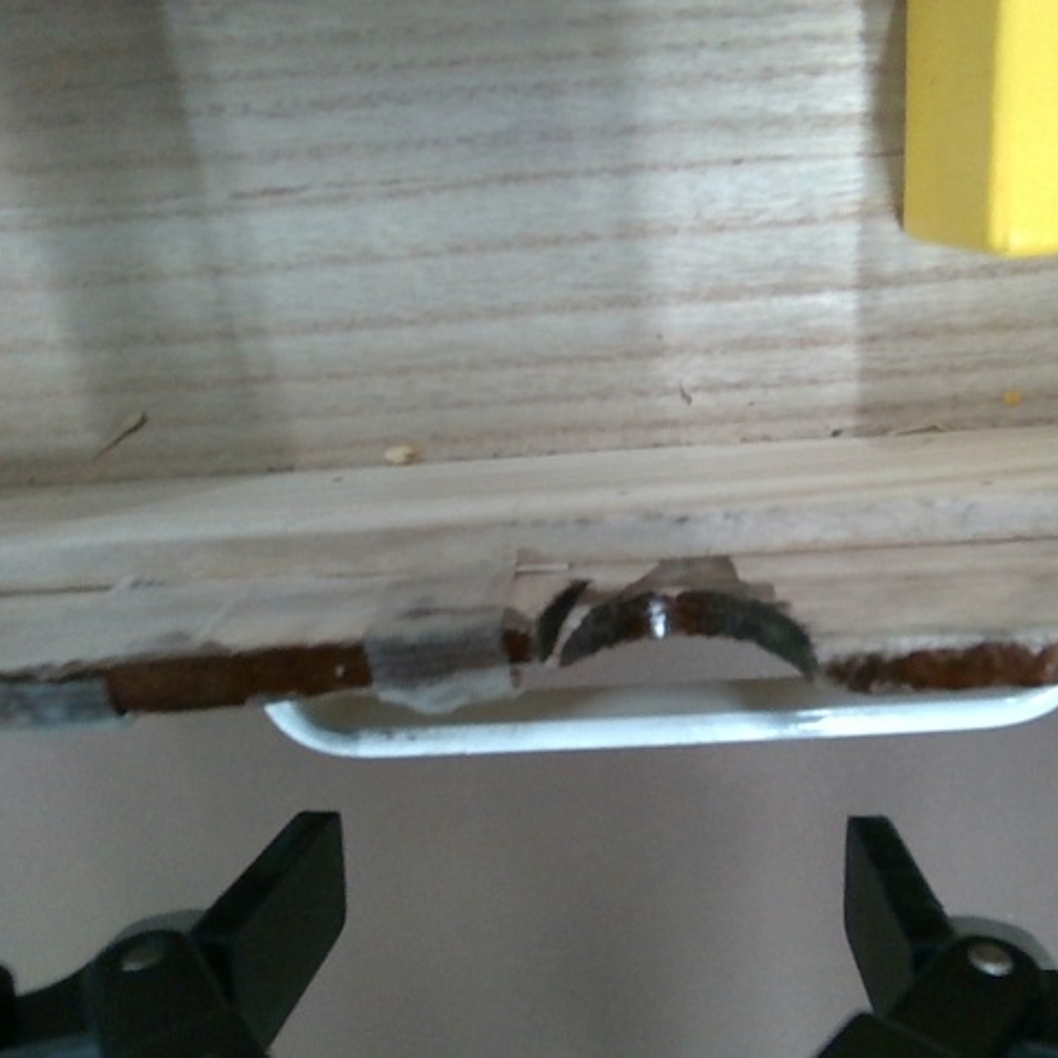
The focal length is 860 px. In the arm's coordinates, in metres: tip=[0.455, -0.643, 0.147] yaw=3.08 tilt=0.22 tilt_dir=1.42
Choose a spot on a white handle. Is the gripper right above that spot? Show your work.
White handle: pixel (673, 719)
Going straight down, the gripper lands at: (612, 707)
Gap right in the picture: about 0.015 m
Gap up in the picture: about -0.004 m
Picture right, in the arm's axes = (cos(yaw), sin(yaw)) = (cos(3.08), sin(3.08)) = (-0.998, 0.062)
Picture up, in the arm's axes = (-sin(yaw), cos(yaw)) = (-0.062, -0.998)
Move = gap right * picture right + gap up * picture up = 0.015 * (-0.998, 0.062) + (-0.004) * (-0.062, -0.998) = (-0.015, 0.005) m
Goal = tip + move = (0.455, -0.643) + (-0.015, 0.005) = (0.440, -0.638) m
Length of the move = sqrt((-0.015)^2 + 0.005^2) = 0.016 m
Lined up (within 0.02 m)? 0.016 < 0.02, so yes
